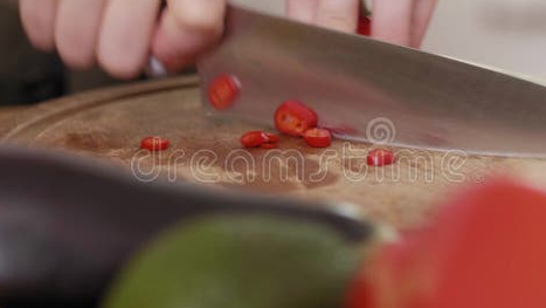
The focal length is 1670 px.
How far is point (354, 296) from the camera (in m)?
0.498
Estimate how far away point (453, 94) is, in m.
0.797
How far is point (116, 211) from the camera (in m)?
0.538
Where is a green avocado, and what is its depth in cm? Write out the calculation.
Location: (240, 301)
Edges: (106, 296), (343, 303)
Apparent size = sqrt((343 - 106)^2 + (303 - 296)^2) = 237 px
Physical size ≈ 7.1 cm
Depth = focal length * physical size / apparent size = 1670 * 7.1 / 237 = 50.0 cm
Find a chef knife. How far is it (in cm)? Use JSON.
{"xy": [354, 77], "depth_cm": 81.4}
